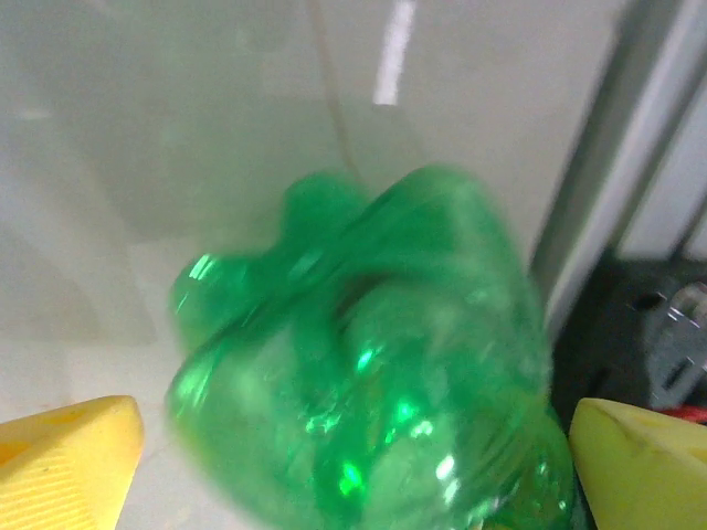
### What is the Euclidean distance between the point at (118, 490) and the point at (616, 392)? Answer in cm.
~16.9 centimeters

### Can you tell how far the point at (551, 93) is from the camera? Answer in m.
~0.099 meters

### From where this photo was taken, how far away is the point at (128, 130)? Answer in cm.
~7.8 centimeters

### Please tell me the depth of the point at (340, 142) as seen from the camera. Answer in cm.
~9.0 centimeters

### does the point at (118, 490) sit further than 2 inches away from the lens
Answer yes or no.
Yes

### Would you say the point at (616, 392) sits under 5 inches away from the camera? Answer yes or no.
No

